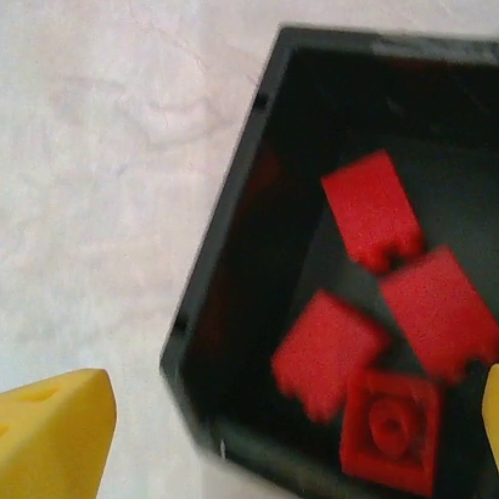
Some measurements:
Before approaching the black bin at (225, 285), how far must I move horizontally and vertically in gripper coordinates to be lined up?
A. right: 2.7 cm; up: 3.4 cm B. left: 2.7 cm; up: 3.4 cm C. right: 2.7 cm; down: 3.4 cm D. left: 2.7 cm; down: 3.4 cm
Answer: D
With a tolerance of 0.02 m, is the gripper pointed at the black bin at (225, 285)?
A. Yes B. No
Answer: B
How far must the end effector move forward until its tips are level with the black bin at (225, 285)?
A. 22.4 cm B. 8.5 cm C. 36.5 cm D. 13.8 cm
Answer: B
